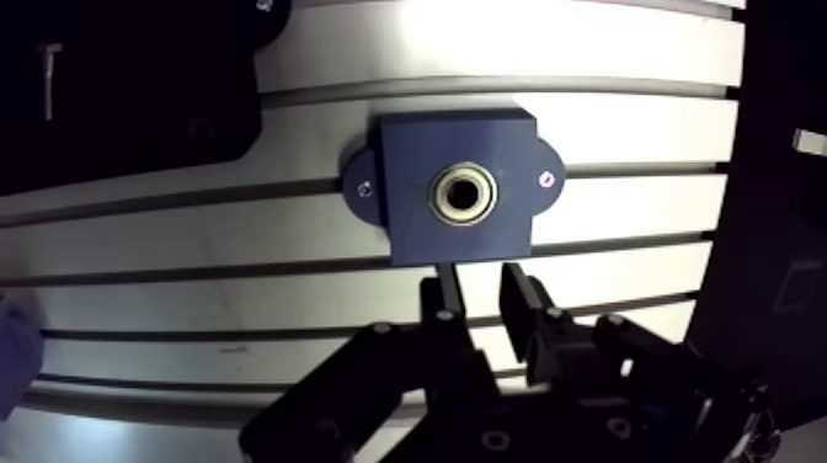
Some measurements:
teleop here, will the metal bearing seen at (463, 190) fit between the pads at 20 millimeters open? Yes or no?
no
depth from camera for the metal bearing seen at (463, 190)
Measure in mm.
231 millimeters
